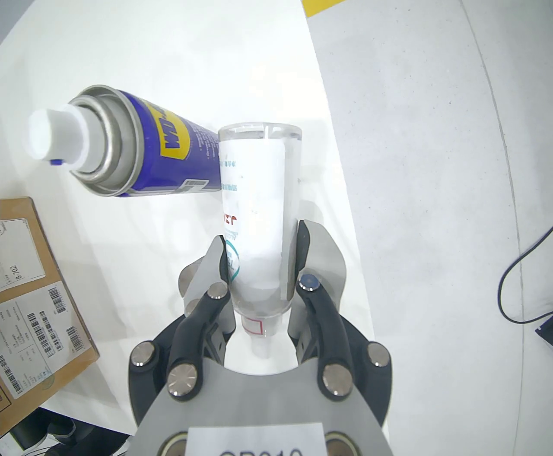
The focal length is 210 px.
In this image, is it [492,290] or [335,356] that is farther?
[492,290]

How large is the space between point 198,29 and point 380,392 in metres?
0.229

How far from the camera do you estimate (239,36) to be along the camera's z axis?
0.141 metres

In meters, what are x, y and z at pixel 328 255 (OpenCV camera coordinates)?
(0.025, 0.016, 0.097)

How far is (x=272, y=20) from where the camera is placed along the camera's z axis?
13.4 cm

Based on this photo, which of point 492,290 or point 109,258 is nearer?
point 109,258

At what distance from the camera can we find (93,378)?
0.276 m

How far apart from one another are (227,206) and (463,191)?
77.2 cm

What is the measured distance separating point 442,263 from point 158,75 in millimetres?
824

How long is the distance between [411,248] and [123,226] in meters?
0.742

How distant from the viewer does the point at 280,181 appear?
8.9 centimetres

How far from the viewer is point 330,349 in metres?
0.065

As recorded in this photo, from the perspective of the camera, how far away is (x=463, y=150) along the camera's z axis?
0.574 m

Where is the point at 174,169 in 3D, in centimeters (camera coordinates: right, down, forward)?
(-4.7, -2.5, 10.0)

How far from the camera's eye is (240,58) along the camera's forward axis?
0.472 feet

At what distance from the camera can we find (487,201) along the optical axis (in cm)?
57.9

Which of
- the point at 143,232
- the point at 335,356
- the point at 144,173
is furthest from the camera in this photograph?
the point at 143,232
